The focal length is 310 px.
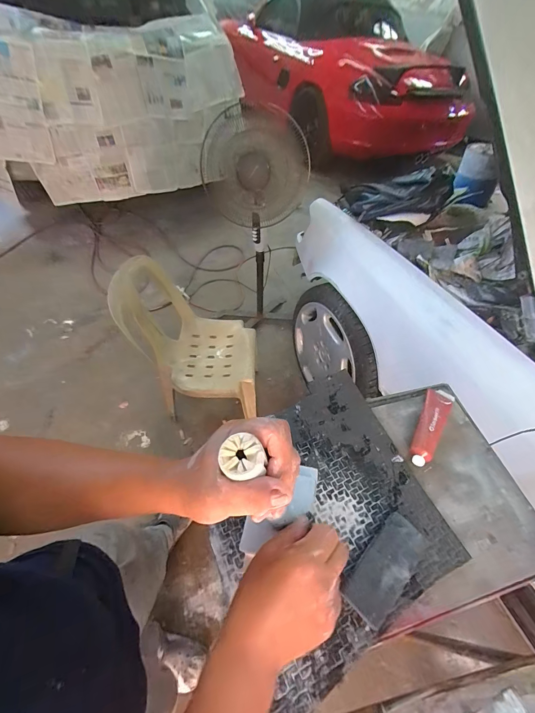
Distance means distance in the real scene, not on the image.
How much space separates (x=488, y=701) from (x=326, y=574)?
503mm

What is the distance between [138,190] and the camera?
7.428 feet

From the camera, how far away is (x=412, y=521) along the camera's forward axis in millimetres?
486

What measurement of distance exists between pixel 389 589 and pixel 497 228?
1089 millimetres

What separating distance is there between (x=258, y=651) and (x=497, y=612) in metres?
1.32

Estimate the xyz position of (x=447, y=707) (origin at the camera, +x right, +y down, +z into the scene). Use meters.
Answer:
(0.284, 0.556, 0.495)

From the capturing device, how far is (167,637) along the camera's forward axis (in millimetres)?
1027

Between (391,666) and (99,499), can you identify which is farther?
(391,666)

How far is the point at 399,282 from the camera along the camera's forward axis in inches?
41.99

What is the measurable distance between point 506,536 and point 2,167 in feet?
9.97

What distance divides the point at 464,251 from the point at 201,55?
1.69 meters

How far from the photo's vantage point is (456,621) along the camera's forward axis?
112.9 centimetres

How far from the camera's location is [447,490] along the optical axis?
52.0 cm

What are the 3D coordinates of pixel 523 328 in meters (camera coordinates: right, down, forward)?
(0.639, -0.069, 0.778)

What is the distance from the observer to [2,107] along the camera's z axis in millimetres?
1876

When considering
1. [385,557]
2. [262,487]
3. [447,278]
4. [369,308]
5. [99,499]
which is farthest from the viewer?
[369,308]

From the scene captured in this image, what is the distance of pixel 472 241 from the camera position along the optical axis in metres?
1.02

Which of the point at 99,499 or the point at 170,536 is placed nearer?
the point at 99,499

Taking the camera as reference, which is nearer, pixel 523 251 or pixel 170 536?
pixel 523 251

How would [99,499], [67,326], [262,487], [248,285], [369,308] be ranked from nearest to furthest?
[262,487], [99,499], [369,308], [67,326], [248,285]

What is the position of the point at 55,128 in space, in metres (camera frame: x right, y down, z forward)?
(-1.300, -1.402, 1.921)

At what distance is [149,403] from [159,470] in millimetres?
1588

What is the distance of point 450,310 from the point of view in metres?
0.97
